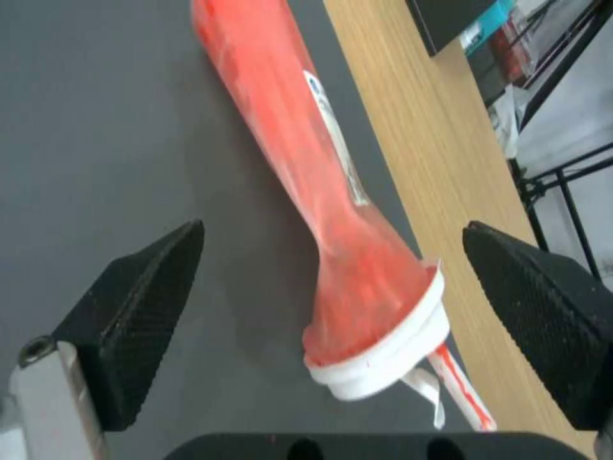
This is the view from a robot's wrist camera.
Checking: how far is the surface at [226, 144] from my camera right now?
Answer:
20.5cm
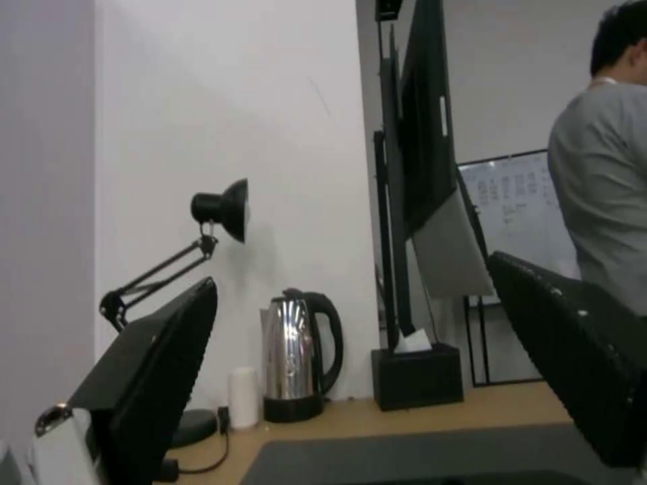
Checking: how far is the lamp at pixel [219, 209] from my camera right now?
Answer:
75.1cm
